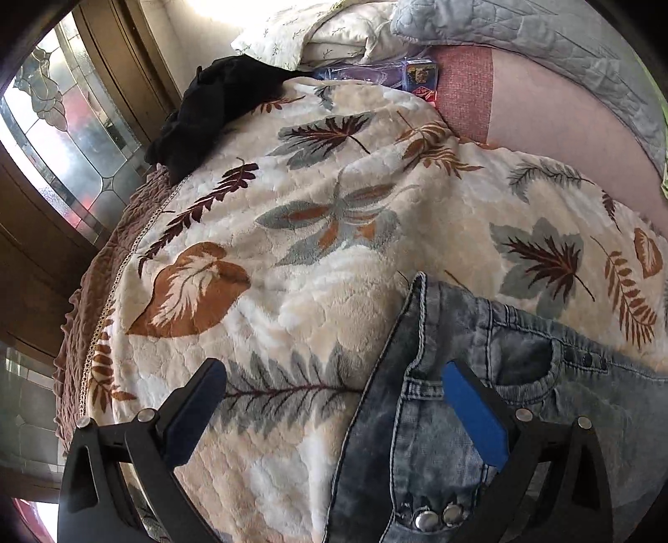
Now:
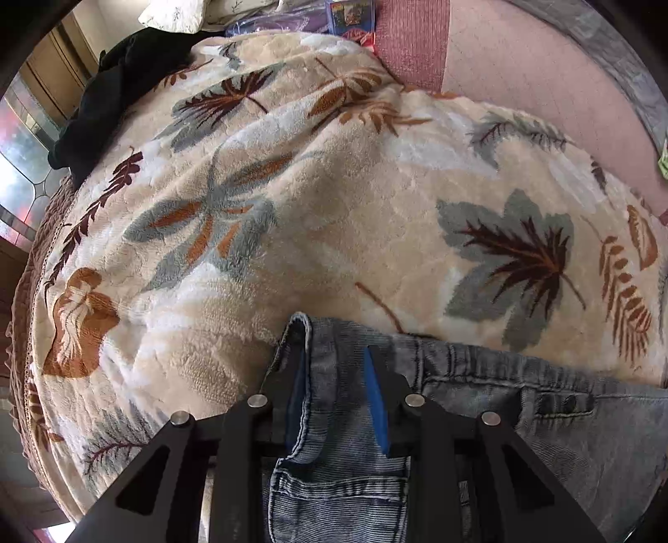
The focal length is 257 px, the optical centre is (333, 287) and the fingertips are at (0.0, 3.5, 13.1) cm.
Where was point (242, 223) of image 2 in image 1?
[378, 221]
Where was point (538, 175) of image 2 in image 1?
[557, 206]
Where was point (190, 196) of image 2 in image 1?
[320, 201]
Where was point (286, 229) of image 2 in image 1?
[407, 229]
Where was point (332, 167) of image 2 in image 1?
[426, 196]
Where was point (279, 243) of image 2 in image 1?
[404, 236]
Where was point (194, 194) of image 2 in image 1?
[323, 201]
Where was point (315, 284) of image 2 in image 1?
[423, 265]
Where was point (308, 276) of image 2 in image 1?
[419, 259]
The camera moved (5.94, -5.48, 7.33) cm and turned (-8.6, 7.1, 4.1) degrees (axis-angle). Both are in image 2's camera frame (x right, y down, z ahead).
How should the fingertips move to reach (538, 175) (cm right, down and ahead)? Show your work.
In image 1: (557, 206)
Lens distortion: too large to triangulate
Depth ≈ 18.3 cm
Right of the camera ≈ 21.3 cm
Down from the camera ≈ -11.6 cm
From the fingertips = (right, down, depth) − fingertips = (21.3, -11.6, 18.3) − (0.0, 3.5, 13.1) = (21.3, -15.1, 5.2) cm
Is that point where the fingertips would close? no
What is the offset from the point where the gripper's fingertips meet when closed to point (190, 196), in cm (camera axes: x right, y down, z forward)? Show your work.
In image 1: (320, 201)
Lens distortion: too large to triangulate
Depth ≈ 17.1 cm
Right of the camera ≈ -11.3 cm
Down from the camera ≈ -7.2 cm
From the fingertips = (right, down, depth) − fingertips = (-11.3, -7.2, 17.1) − (0.0, 3.5, 13.1) = (-11.3, -10.7, 4.0) cm
Is that point where the fingertips would close? no
